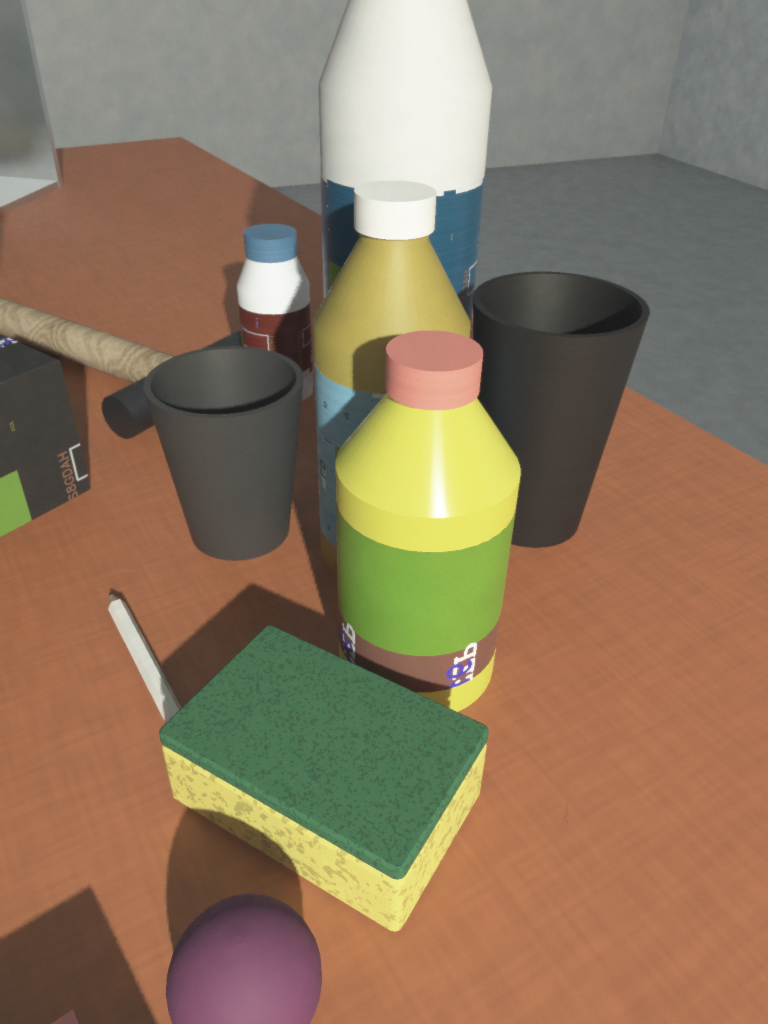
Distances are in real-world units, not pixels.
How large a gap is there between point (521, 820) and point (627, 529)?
180 millimetres

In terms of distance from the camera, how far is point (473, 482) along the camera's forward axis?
0.250 m

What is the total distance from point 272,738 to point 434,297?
167mm

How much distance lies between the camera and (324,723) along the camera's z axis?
0.841 feet

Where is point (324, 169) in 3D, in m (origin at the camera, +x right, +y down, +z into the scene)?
(-0.027, -0.154, 0.360)

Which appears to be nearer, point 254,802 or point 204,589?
point 254,802

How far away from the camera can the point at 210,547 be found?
1.225 feet

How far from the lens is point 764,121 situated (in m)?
3.802

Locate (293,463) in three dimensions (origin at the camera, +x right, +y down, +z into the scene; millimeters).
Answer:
(-41, -22, 366)

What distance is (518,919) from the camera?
242mm

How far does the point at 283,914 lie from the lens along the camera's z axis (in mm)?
207

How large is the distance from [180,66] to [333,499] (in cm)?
359.1

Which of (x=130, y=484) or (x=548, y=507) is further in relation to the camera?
(x=130, y=484)

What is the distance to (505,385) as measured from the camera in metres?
0.338

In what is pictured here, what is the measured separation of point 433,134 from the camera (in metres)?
0.330

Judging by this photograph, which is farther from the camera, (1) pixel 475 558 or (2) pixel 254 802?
(1) pixel 475 558

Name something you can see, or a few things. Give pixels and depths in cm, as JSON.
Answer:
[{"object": "ball", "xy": [245, 965], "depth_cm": 19.3}]

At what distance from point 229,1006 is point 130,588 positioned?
0.204 metres
